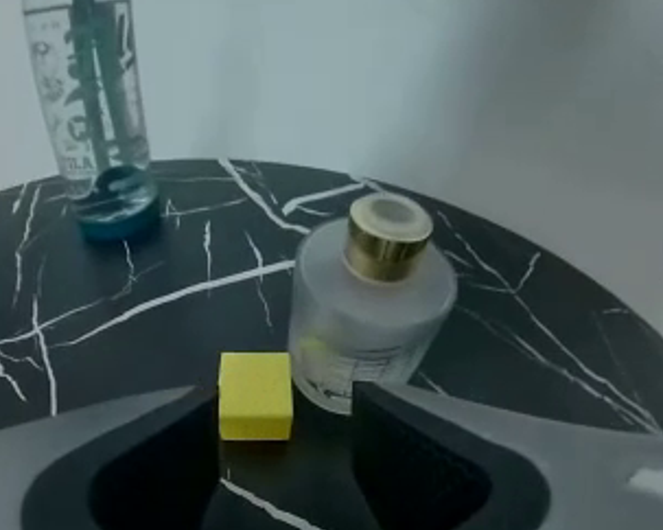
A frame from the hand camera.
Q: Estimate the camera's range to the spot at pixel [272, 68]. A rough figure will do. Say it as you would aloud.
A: Thirty-nine centimetres
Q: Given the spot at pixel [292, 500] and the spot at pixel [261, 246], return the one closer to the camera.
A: The spot at pixel [292, 500]
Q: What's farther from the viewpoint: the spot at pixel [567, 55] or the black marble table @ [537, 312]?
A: The spot at pixel [567, 55]
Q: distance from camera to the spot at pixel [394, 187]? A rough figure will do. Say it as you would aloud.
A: Thirty-four centimetres
